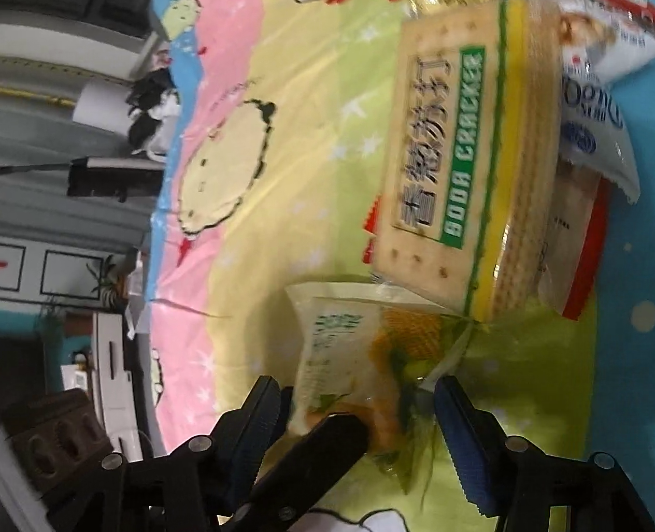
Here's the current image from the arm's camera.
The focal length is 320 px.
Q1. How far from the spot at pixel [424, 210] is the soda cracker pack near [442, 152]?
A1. They're about 1.9 cm apart.

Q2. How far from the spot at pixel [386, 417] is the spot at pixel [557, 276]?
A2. They're about 7.8 cm apart.

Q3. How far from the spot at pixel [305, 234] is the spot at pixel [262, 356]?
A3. They're about 8.0 cm apart.

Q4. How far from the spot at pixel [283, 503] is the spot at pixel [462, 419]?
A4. They're about 5.8 cm apart.

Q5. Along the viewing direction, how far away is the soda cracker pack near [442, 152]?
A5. Its depth is about 8.6 cm.

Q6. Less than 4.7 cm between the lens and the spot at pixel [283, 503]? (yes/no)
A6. no

